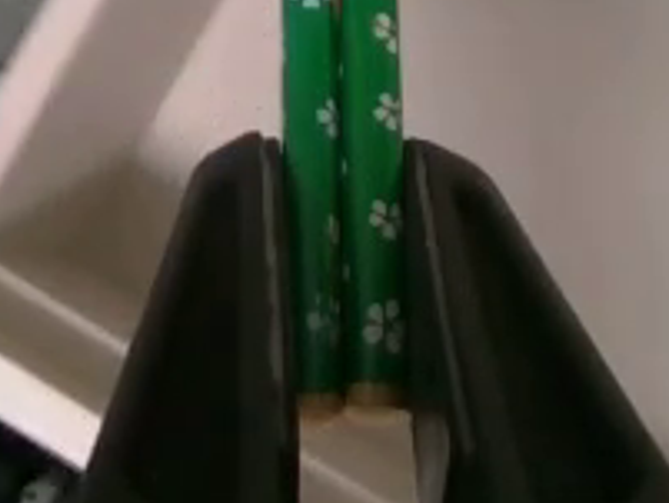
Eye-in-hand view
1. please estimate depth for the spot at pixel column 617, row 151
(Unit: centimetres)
49.6 centimetres
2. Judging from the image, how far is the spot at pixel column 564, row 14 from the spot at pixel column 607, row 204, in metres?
0.088 metres
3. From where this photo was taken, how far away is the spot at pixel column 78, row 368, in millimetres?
373 millimetres
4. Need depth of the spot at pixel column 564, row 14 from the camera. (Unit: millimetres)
497 millimetres
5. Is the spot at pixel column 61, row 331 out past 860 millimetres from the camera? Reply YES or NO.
NO
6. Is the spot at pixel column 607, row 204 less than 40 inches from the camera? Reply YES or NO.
YES
